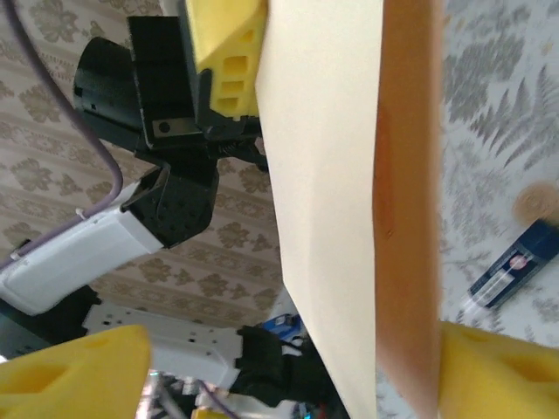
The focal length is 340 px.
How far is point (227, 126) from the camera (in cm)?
17.3
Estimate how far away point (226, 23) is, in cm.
12.3
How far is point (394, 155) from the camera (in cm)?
7.8
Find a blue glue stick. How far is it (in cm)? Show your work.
Pixel: (536, 246)
Edges: (498, 260), (522, 284)
Size in pixels = √((522 − 498)² + (284 − 260)²) = 34 px
Physical size ≈ 2.6 cm
Depth = focal length × physical size ÷ size in pixels = 340 × 2.6 ÷ 34 = 26.0 cm
